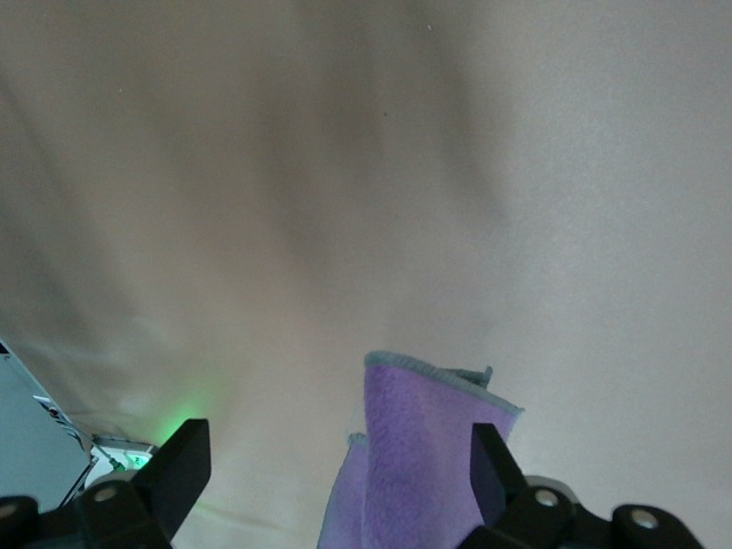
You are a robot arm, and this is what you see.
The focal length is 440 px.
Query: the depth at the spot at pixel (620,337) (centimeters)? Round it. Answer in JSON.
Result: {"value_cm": 35}
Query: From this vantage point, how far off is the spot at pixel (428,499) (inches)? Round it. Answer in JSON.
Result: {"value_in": 7}
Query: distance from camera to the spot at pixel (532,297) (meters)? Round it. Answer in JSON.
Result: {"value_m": 0.35}
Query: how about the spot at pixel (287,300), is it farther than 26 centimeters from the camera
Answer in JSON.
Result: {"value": true}
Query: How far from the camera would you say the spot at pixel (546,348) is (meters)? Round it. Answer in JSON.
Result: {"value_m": 0.38}
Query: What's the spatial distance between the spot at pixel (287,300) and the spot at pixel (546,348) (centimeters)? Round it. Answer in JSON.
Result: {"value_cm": 24}
